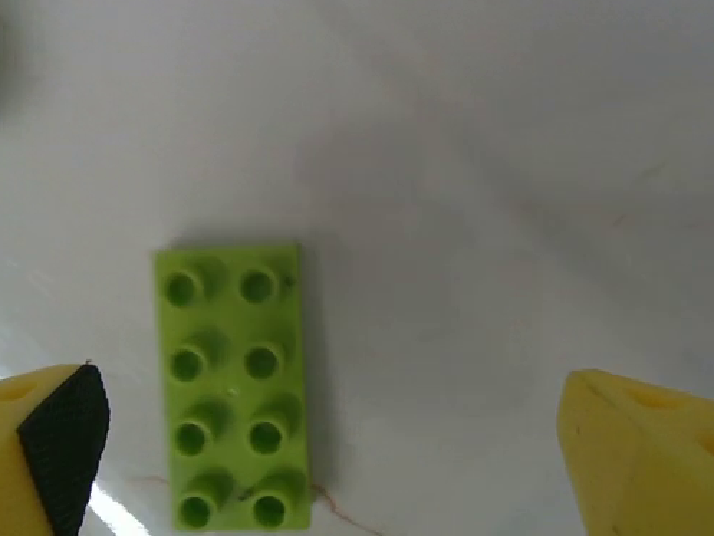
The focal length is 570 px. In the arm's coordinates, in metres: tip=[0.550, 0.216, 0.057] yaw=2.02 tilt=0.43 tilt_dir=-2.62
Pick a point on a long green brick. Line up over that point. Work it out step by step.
Long green brick: pixel (232, 385)
Going straight down, the gripper lands at: (333, 333)
Gap right in the image ≈ -0.022 m
Gap up in the image ≈ -0.009 m
Image right, in the arm's axes = (cos(yaw), sin(yaw)) = (cos(2.02), sin(2.02)) = (-0.434, 0.901)
Image up, in the arm's axes = (-sin(yaw), cos(yaw)) = (-0.901, -0.434)
Move = gap right * image right + gap up * image up = -0.022 * (-0.434, 0.901) + (-0.009) * (-0.901, -0.434) = (0.018, -0.016) m
Target = tip + move = (0.550, 0.216) + (0.018, -0.016) = (0.568, 0.200) m
Distance to move = sqrt(0.018^2 + (-0.016)^2) = 0.024 m
Lined up before the move (within 0.02 m)? 0.024 >= 0.02, so no
